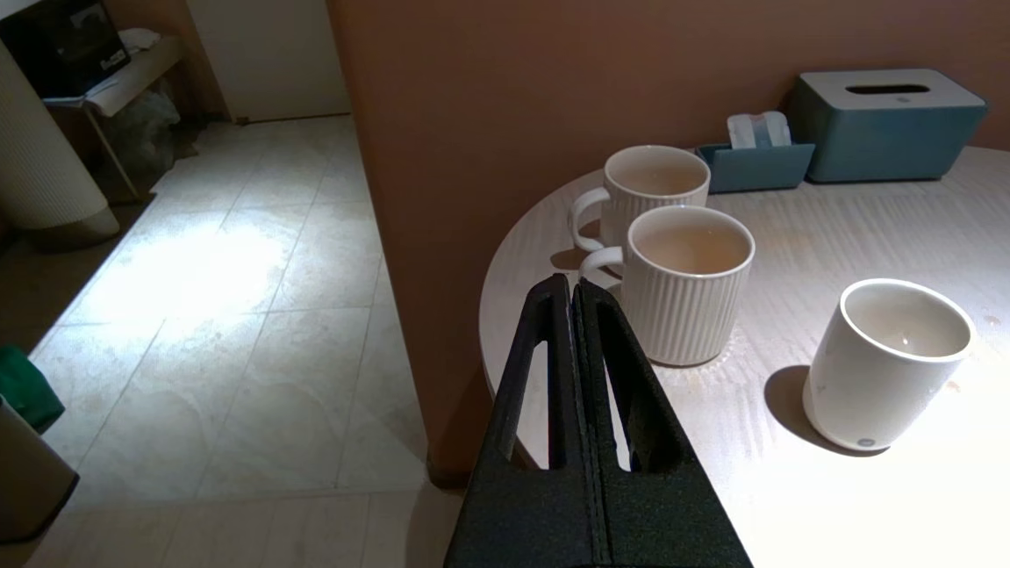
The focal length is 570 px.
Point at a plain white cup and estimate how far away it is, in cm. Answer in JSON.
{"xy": [883, 352], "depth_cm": 32.7}
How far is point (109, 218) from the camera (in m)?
1.769
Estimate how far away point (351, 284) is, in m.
1.622
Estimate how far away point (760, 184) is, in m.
0.642
